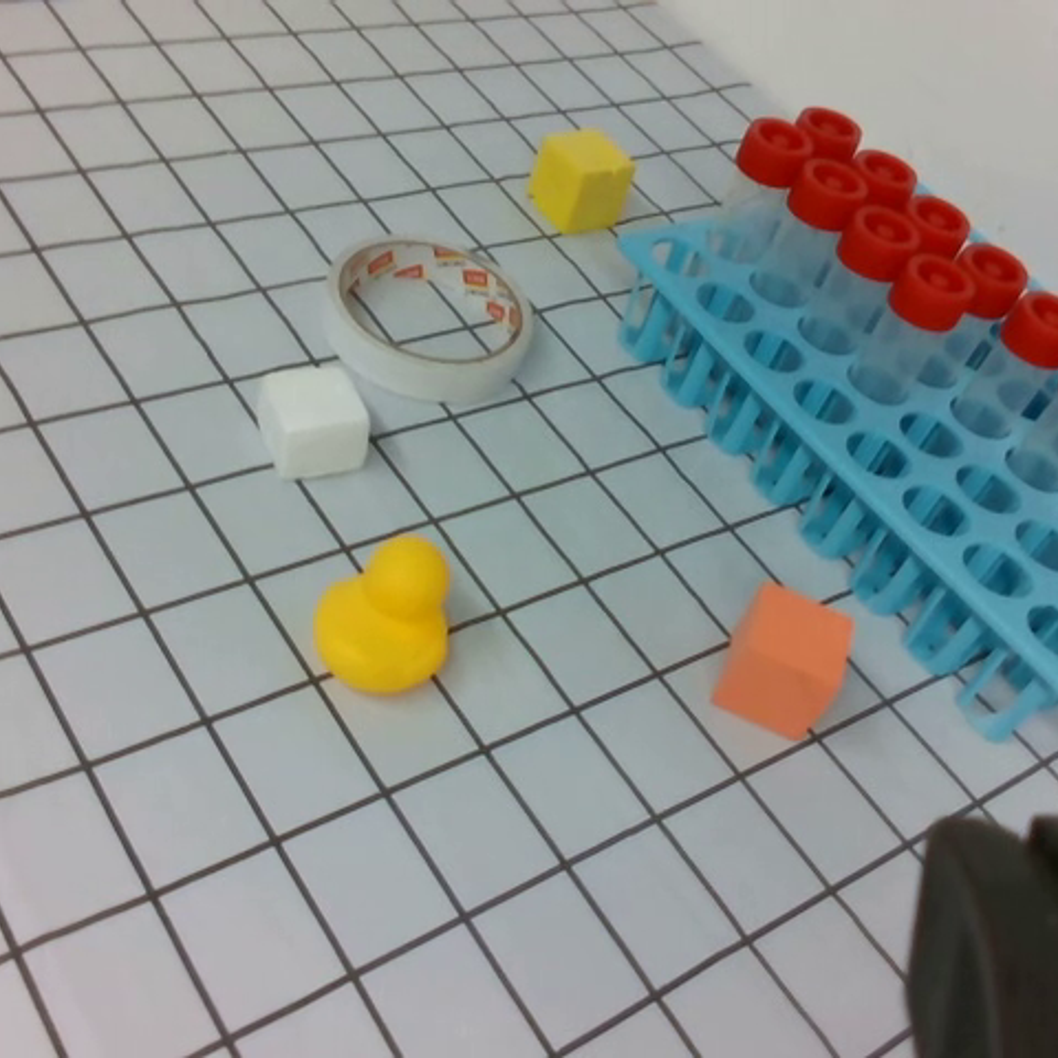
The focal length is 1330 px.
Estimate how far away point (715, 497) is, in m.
0.571
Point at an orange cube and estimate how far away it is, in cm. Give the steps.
Pixel: (781, 657)
Edge pixels: (756, 723), (816, 603)
Size in pixels = sqrt((816 - 756)**2 + (723 - 603)**2) = 134 px
True size ~ 4.9 cm
Depth = focal length * true size / size in pixels = 1330 * 4.9 / 134 = 48.6 cm
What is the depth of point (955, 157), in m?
0.766
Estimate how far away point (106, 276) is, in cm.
57.8
